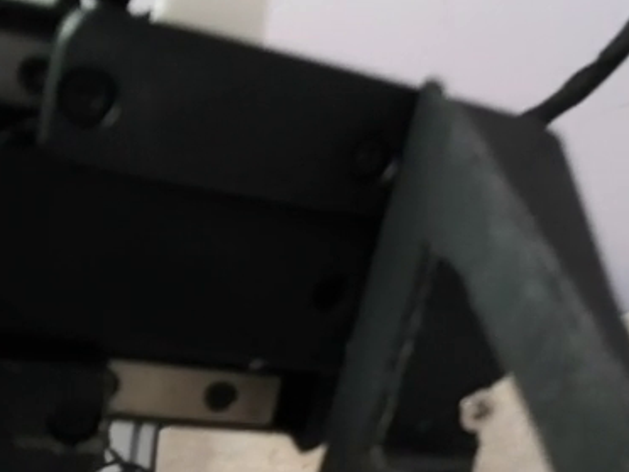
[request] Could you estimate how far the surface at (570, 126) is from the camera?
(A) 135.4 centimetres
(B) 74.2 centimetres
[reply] (B) 74.2 centimetres
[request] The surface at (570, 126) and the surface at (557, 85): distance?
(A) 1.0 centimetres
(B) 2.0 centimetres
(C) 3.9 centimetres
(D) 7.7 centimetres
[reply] (C) 3.9 centimetres
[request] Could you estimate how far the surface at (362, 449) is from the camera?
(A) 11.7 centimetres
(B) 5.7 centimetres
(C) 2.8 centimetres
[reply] (A) 11.7 centimetres
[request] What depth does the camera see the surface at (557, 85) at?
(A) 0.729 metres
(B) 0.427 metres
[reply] (A) 0.729 metres
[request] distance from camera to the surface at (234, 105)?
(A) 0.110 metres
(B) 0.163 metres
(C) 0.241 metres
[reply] (A) 0.110 metres
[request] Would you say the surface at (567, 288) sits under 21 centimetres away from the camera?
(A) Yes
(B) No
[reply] (A) Yes
